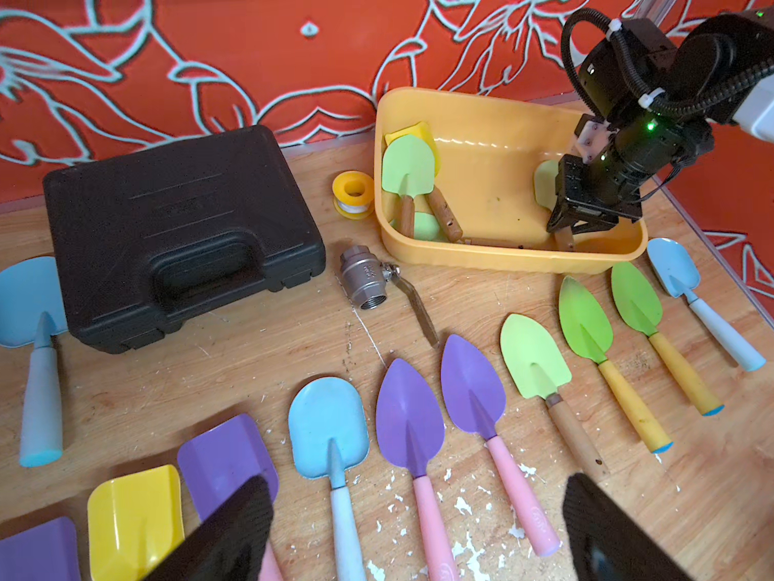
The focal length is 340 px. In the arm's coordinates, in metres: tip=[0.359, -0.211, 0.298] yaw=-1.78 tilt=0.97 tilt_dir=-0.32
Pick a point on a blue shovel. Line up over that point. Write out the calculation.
Blue shovel: at (328, 420)
Spot straight below the gripper: (369, 492)
Error right in the picture ≈ -0.046 m
Error up in the picture ≈ 0.061 m
Picture right, in the arm's axes = (cos(yaw), sin(yaw)) = (cos(-1.78), sin(-1.78)) = (-0.208, -0.978)
Picture up, in the arm's axes = (-sin(yaw), cos(yaw)) = (0.978, -0.208)
Move = error right × picture right + error up × picture up = -0.046 × (-0.208, -0.978) + 0.061 × (0.978, -0.208) = (0.069, 0.032) m
Goal = tip + move = (0.359, -0.211) + (0.069, 0.032) = (0.428, -0.179) m
Length of the move = √(0.069² + 0.032²) = 0.076 m
Lined up already (within 0.02 m)? 0.076 ≥ 0.02, so no
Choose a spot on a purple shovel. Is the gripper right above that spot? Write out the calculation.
Purple shovel: at (410, 420)
Spot straight below the gripper: (369, 492)
Error right in the picture ≈ 0.039 m
Error up in the picture ≈ 0.065 m
Picture right, in the arm's axes = (cos(yaw), sin(yaw)) = (cos(-1.78), sin(-1.78)) = (-0.208, -0.978)
Picture up, in the arm's axes = (-sin(yaw), cos(yaw)) = (0.978, -0.208)
Move = error right × picture right + error up × picture up = 0.039 × (-0.208, -0.978) + 0.065 × (0.978, -0.208) = (0.055, -0.052) m
Goal = tip + move = (0.359, -0.211) + (0.055, -0.052) = (0.414, -0.263) m
Length of the move = √(0.055² + (-0.052)²) = 0.076 m
Lined up (within 0.02 m)? 0.076 ≥ 0.02, so no
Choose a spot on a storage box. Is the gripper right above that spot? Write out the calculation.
Storage box: at (503, 260)
Spot straight below the gripper: (369, 492)
Error right in the picture ≈ 0.141 m
Error up in the picture ≈ 0.229 m
Picture right, in the arm's axes = (cos(yaw), sin(yaw)) = (cos(-1.78), sin(-1.78)) = (-0.208, -0.978)
Picture up, in the arm's axes = (-sin(yaw), cos(yaw)) = (0.978, -0.208)
Move = error right × picture right + error up × picture up = 0.141 × (-0.208, -0.978) + 0.229 × (0.978, -0.208) = (0.195, -0.186) m
Goal = tip + move = (0.359, -0.211) + (0.195, -0.186) = (0.554, -0.397) m
Length of the move = √(0.195² + (-0.186)²) = 0.269 m
Lined up (within 0.02 m)? 0.269 ≥ 0.02, so no
